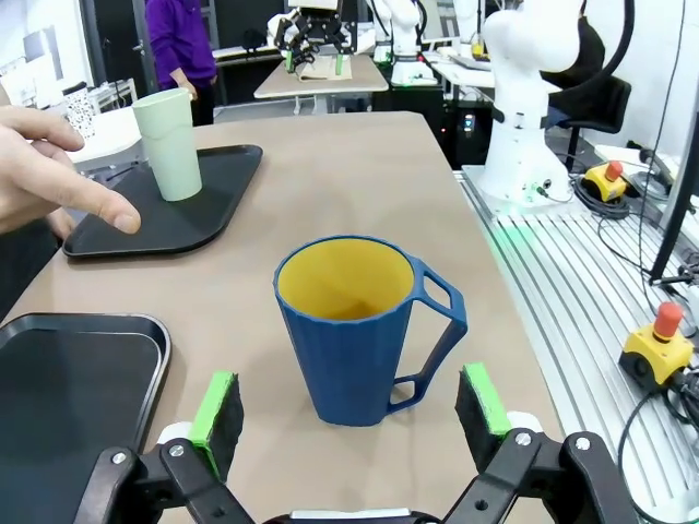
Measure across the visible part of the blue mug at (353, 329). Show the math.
Actual size ≈ 9.9 cm
Endpoints: (295, 350), (460, 292)
Size in the image = √((460 − 295)² + (350 − 292)²) = 175 px
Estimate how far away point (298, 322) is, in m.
0.191
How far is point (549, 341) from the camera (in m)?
0.491
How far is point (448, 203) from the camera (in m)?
0.518
